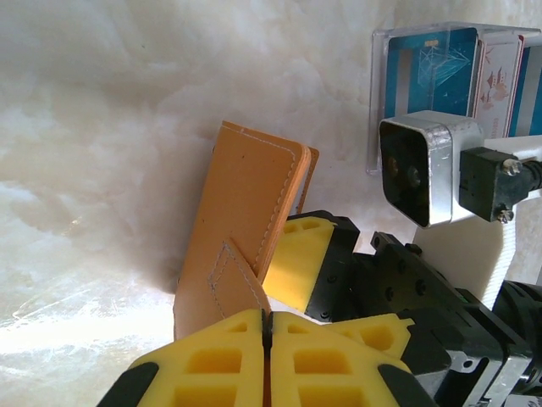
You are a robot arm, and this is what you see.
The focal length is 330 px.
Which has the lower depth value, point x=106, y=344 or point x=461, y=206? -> point x=461, y=206
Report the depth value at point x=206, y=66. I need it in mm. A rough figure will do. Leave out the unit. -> 173
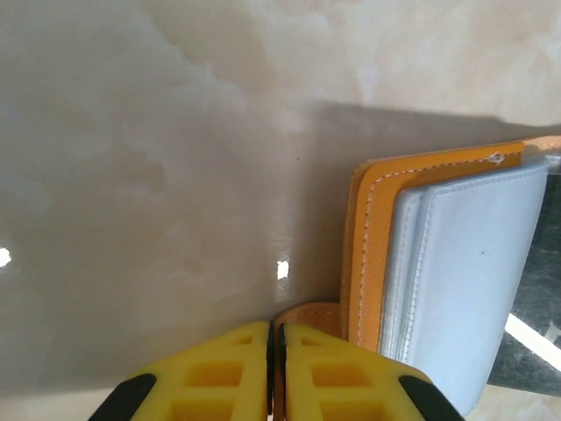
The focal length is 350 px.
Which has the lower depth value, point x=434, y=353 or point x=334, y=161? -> point x=334, y=161
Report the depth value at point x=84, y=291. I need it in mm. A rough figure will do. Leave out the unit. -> 73
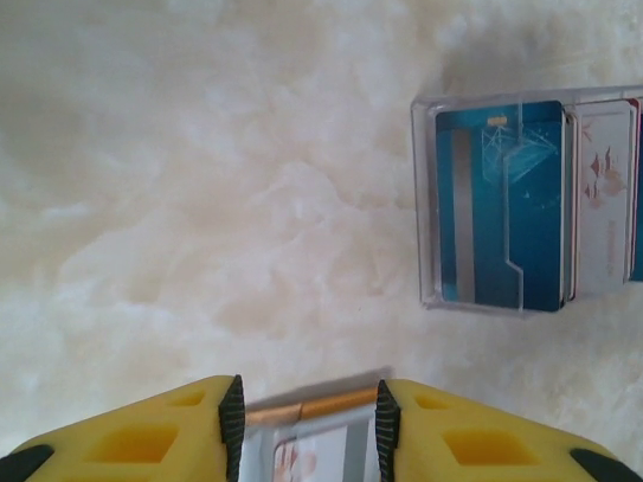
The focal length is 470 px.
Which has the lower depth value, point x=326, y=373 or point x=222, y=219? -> point x=222, y=219
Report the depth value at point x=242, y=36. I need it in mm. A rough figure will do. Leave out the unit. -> 171
